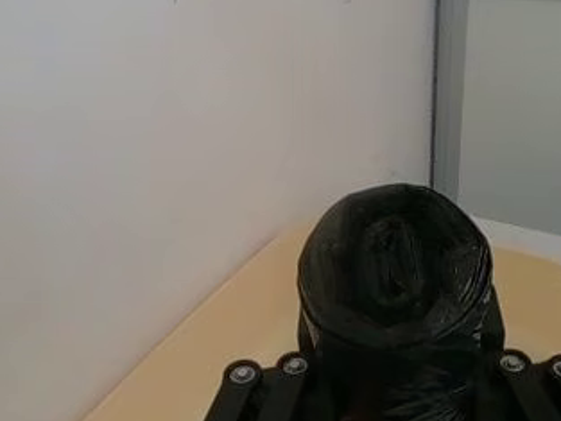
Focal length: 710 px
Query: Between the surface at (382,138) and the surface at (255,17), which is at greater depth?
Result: surface at (382,138)
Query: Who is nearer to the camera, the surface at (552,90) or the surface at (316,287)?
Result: surface at (316,287)
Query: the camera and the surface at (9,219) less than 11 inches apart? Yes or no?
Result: No
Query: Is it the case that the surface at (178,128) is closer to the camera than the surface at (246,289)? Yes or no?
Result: Yes
